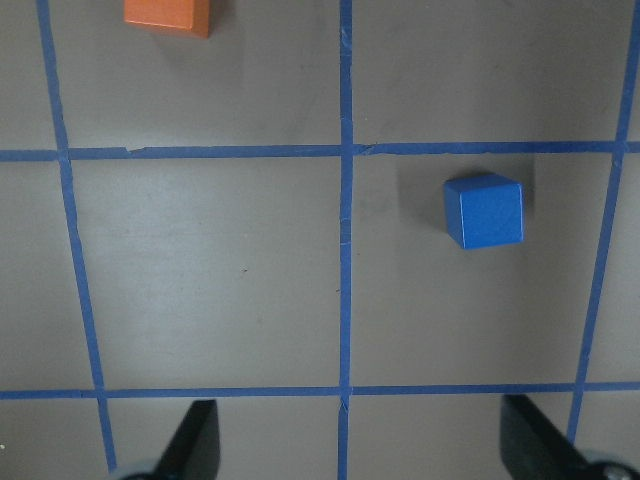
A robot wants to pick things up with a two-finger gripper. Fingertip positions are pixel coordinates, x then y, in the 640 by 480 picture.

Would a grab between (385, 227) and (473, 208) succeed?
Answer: No

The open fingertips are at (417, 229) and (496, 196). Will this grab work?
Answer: No

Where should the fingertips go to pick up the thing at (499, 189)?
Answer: [[435, 219], [524, 202]]

